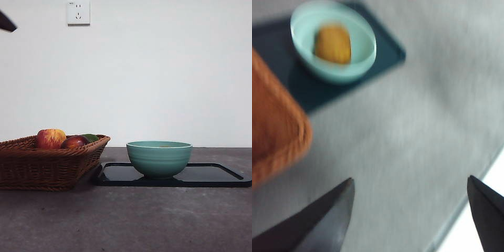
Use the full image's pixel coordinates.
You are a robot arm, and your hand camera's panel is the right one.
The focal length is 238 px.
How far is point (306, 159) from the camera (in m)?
0.315
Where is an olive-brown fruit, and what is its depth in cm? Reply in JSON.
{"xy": [333, 44], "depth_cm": 35.6}
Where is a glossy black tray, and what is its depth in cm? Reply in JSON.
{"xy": [389, 52], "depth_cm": 46.4}
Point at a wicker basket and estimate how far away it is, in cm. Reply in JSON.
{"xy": [267, 115], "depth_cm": 29.2}
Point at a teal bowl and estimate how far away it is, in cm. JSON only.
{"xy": [364, 56], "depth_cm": 39.4}
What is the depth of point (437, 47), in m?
0.540
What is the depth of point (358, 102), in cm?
38.8
